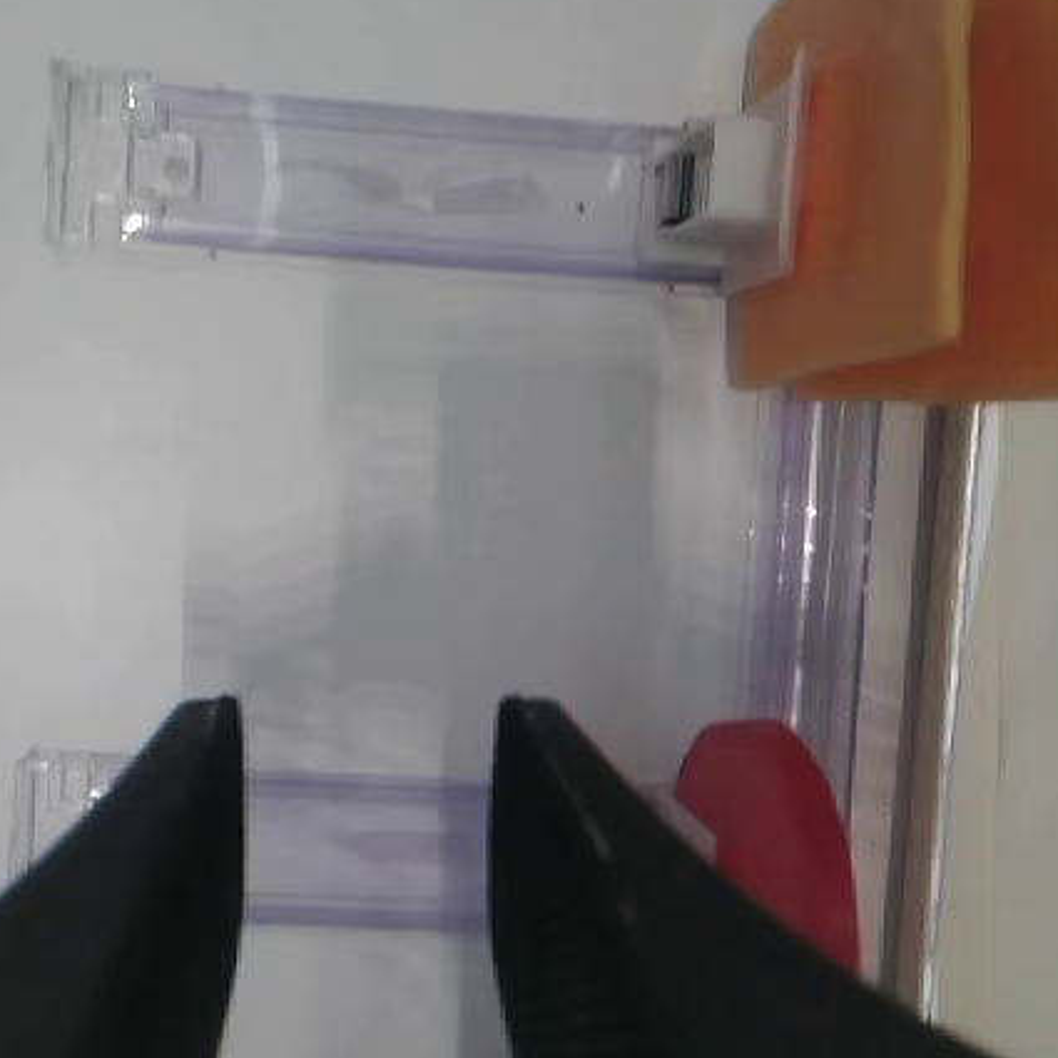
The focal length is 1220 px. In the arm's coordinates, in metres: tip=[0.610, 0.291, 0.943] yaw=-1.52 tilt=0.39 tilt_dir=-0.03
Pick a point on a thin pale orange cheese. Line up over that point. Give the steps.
Thin pale orange cheese: pixel (882, 11)
Spot straight below the gripper: (336, 596)
Gap right in the image ≈ 0.093 m
Gap up in the image ≈ 0.106 m
Image right, in the arm's axes = (cos(yaw), sin(yaw)) = (cos(-1.52), sin(-1.52)) = (0.051, -0.999)
Image up, in the arm's axes = (-sin(yaw), cos(yaw)) = (0.999, 0.051)
Move = gap right × image right + gap up × image up = 0.093 × (0.051, -0.999) + 0.106 × (0.999, 0.051) = (0.111, -0.088) m
Target = tip + move = (0.610, 0.291) + (0.111, -0.088) = (0.721, 0.203) m
Distance to move = √(0.111² + (-0.088)²) = 0.142 m
Already lined up (within 0.02 m)? 0.142 ≥ 0.02, so no
